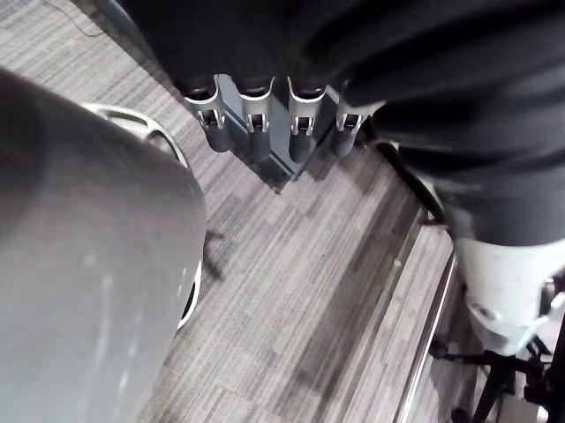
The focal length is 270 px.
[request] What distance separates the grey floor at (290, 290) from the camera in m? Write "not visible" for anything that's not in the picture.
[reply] 0.717 m.
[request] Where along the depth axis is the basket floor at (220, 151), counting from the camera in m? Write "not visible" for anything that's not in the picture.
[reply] not visible
